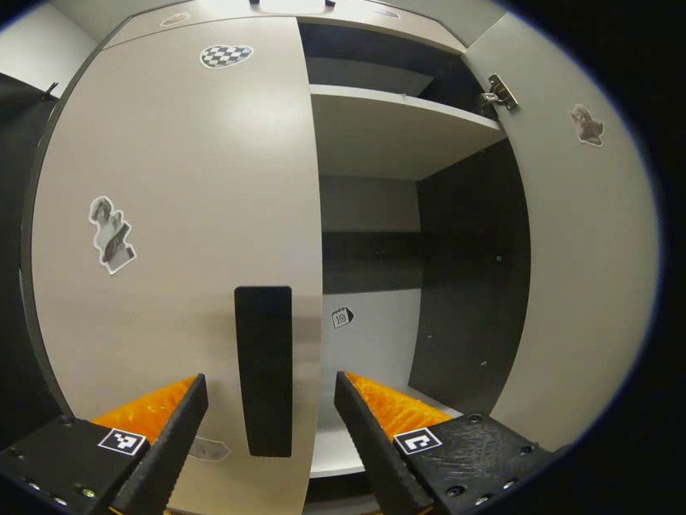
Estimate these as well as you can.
the depth at point <434, 424>? In meters, please. -> 0.082 meters
Which is nearer to the camera, would you say: point <384, 126> or point <247, 257>? -> Point <247, 257>
Give me the depth of point <299, 452>. In meters, please. -> 0.170 meters
Point <191, 221>: less than 0.094 meters from camera? -> No
Say whether point <260, 367> sits closer to the lens than point <142, 403> does. -> No
Could you work out the distance between point <191, 221> and point <142, 403>? In meters, please. -> 0.132 meters
